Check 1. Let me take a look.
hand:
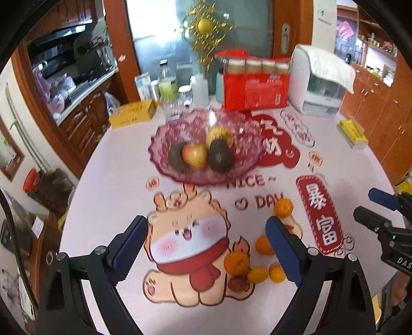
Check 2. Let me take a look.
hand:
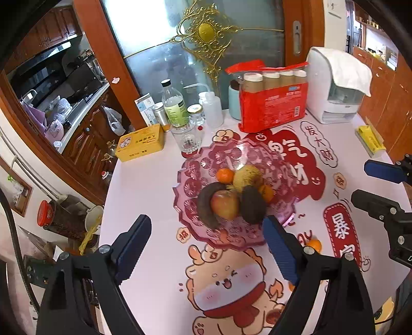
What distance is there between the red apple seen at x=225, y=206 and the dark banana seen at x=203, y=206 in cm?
The red apple seen at x=225, y=206 and the dark banana seen at x=203, y=206 are 4.6 centimeters apart.

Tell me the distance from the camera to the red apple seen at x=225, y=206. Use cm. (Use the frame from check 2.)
The picture puts the red apple seen at x=225, y=206 at a depth of 31.5 centimeters.

